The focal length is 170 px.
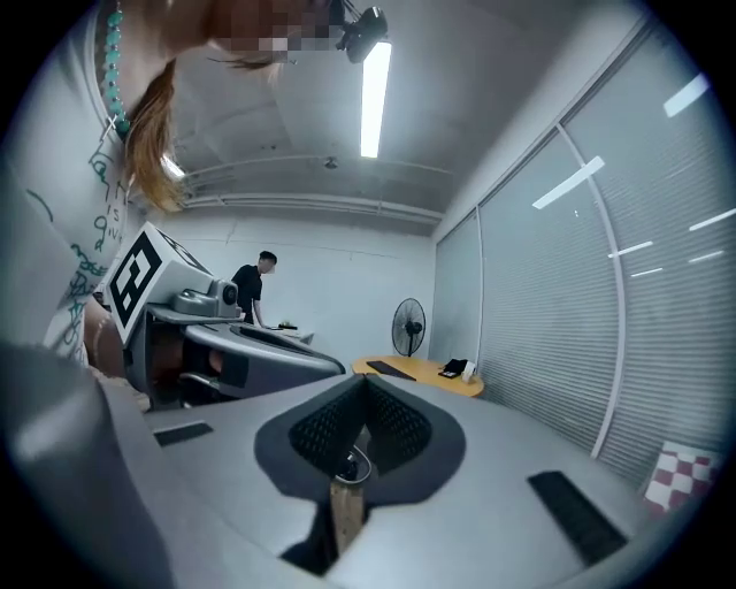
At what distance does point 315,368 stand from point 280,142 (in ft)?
10.499

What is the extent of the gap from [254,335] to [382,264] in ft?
8.534

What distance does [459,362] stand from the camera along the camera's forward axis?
1252 mm

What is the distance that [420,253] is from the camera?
2715 millimetres

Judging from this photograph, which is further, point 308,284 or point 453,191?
point 308,284

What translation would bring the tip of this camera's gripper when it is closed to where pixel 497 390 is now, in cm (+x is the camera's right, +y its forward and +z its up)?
(94.5, 89.6, -68.4)

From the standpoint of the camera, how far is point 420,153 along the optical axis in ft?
6.760

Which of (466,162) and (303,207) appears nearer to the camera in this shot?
(466,162)

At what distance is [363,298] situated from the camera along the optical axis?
2583 mm

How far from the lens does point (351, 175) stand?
97.25 inches

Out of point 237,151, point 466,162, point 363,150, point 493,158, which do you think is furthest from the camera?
point 237,151

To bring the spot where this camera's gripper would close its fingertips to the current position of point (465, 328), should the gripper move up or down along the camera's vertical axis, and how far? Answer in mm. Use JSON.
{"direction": "down", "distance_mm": 329}

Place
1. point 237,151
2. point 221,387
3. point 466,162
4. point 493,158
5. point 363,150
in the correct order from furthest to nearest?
point 237,151 > point 466,162 > point 363,150 > point 493,158 > point 221,387

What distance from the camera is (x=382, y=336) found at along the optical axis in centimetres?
249.1

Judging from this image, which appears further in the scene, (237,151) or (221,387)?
(237,151)

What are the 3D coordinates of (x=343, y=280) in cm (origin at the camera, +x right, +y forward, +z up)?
(-40.6, 262.3, 15.8)

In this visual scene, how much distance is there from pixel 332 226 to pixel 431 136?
1.983 meters

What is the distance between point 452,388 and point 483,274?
103.5 centimetres

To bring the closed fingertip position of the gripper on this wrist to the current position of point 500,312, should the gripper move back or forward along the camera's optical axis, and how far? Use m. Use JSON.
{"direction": "forward", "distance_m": 1.034}

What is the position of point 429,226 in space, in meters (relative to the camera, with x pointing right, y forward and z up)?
(1.041, 2.842, 1.126)

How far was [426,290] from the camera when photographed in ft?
8.466

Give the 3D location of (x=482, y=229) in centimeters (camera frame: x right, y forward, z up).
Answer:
(109.0, 146.0, 59.1)

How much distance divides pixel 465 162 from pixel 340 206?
182.0 centimetres

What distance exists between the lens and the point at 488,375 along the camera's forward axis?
1.140 metres

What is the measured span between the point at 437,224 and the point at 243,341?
2.986 m

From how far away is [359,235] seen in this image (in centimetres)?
274.5

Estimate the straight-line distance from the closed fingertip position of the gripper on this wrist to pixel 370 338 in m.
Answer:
2.473
